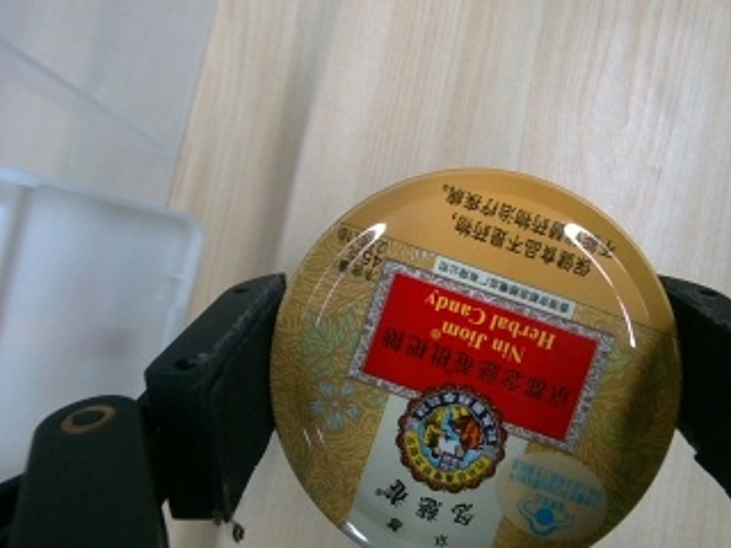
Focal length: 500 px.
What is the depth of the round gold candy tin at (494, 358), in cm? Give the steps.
Actual size ≈ 6.6 cm
Endpoints: (272, 358), (677, 358)
Apparent size = 677 - 272 = 405 px
Depth = focal length × actual size / apparent size = 500 × 6.6 / 405 = 8.1 cm
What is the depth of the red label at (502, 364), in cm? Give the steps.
Actual size ≈ 3.4 cm
Endpoints: (380, 321), (580, 391)
Apparent size = √((580 - 380)² + (391 - 321)²) = 212 px
Depth = focal length × actual size / apparent size = 500 × 3.4 / 212 = 8.0 cm
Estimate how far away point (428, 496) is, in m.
0.08
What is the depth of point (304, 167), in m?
0.19
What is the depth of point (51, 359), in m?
0.11
